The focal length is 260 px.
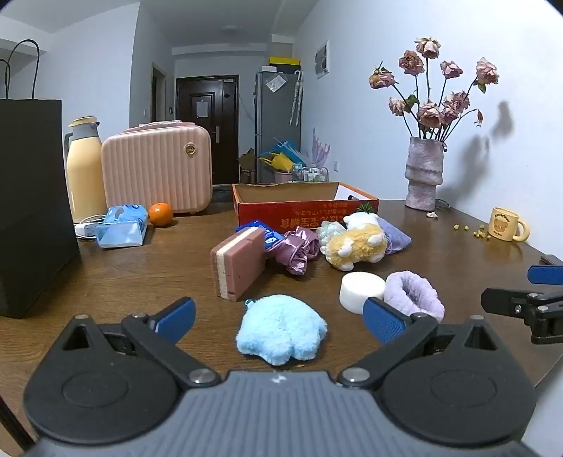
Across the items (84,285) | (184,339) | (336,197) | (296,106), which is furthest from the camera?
(296,106)

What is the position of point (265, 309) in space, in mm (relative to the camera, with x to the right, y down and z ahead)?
(-15, 77, 265)

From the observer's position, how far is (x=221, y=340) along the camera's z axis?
26.8 centimetres

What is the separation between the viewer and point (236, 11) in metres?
2.497

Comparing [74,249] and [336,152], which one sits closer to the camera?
[74,249]

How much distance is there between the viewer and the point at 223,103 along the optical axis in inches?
173.22

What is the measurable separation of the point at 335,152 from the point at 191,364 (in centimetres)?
225.3

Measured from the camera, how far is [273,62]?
2.884m

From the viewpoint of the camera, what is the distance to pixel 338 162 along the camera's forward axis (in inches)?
81.76

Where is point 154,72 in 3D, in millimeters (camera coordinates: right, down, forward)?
(-1834, -2374, 2981)

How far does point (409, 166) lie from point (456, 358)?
87.1 cm

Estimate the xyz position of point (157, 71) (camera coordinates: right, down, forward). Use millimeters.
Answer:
(-1824, -2431, 3040)

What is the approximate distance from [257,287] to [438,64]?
1.149 metres

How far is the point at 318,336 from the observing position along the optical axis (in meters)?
0.248

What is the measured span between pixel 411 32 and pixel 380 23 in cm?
35.0

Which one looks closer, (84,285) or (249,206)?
(84,285)

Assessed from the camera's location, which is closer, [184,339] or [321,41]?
[184,339]

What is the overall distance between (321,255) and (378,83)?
1.524 ft

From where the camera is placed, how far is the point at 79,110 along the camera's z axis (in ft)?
6.804

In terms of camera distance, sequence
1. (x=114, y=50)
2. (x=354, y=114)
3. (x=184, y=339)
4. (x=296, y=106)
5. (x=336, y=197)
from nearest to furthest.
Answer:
(x=184, y=339), (x=336, y=197), (x=354, y=114), (x=114, y=50), (x=296, y=106)

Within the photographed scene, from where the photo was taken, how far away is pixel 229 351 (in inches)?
10.01

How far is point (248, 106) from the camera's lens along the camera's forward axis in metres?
4.501

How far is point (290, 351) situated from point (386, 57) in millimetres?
1597
